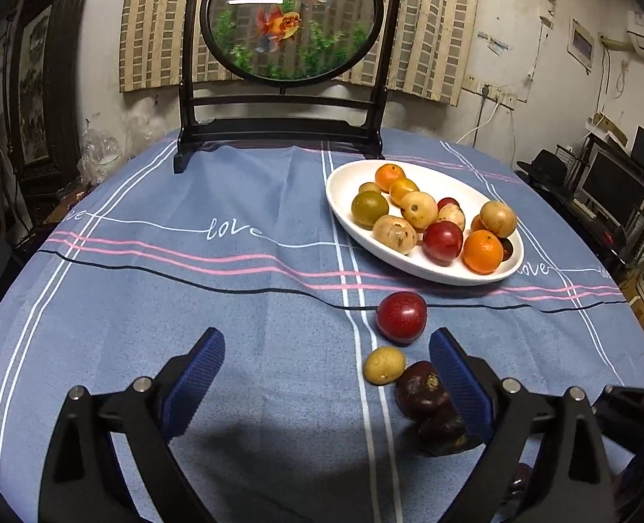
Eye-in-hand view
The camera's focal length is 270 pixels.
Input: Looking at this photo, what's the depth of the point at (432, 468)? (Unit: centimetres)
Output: 11.9 cm
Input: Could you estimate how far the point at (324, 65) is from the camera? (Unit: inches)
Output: 14.2 in
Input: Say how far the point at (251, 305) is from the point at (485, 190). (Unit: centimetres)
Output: 44.8 cm
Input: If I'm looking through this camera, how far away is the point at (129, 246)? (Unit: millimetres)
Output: 222 mm
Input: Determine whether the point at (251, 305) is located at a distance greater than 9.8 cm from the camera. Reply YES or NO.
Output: YES
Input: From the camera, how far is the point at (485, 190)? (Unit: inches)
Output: 16.4 in
